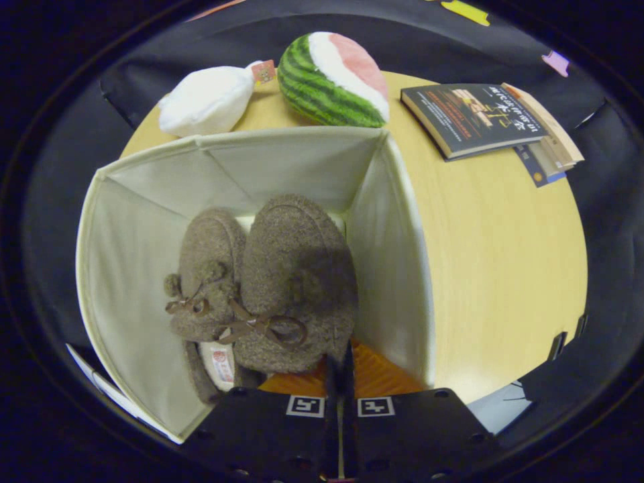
**Question:** Please compute the straight-line distance between pixel (218, 123) and pixel (467, 247).
(1) 0.396 m (2) 0.602 m
**Answer:** (1) 0.396 m

**Question:** Please compute the straight-line distance between pixel (251, 202) and pixel (510, 131).
(1) 0.722 m (2) 0.244 m (3) 0.141 m (4) 0.420 m
**Answer:** (4) 0.420 m

**Question:** Please compute the straight-line distance between pixel (439, 256) and pixel (274, 395).
(1) 0.255 m (2) 0.156 m (3) 0.096 m
**Answer:** (1) 0.255 m

**Question:** Tell me the distance from the viewpoint to pixel (259, 120).
(1) 0.286 m (2) 0.492 m
**Answer:** (1) 0.286 m

**Question:** Would you say pixel (510, 131) lies more than 0.15 m from where the camera is?
(1) Yes (2) No
**Answer:** (1) Yes

**Question:** I'd like the distance from the camera to pixel (274, 395).
(1) 0.041 m (2) 0.027 m (3) 0.063 m (4) 0.096 m
**Answer:** (3) 0.063 m

**Question:** Depth to pixel (467, 247), please.
(1) 0.088 m (2) 0.053 m (3) 0.148 m (4) 0.249 m
**Answer:** (4) 0.249 m

